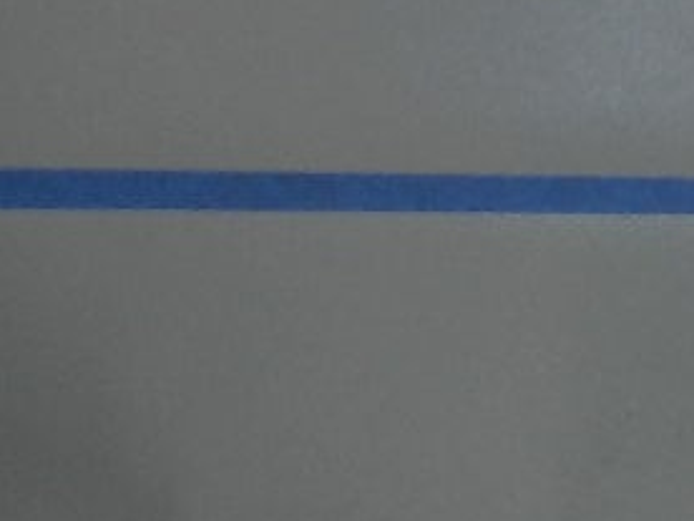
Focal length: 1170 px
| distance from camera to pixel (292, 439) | 10.6 in |
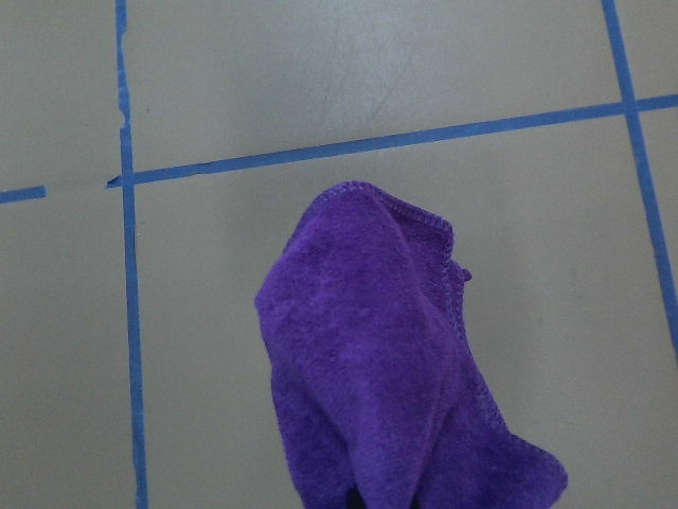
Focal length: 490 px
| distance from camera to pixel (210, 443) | 14.5 in |
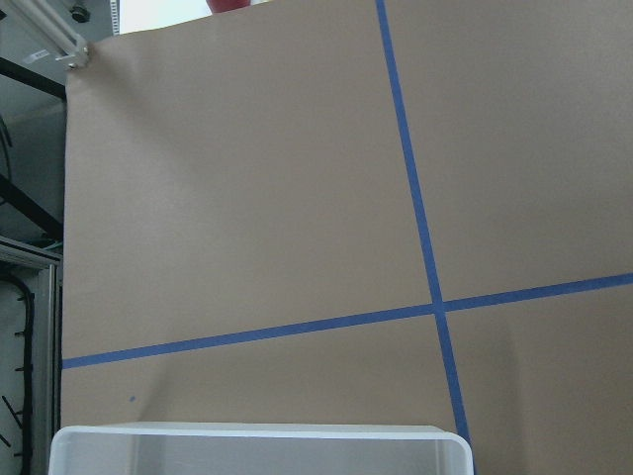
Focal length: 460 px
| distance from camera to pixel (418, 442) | 16.2 in |
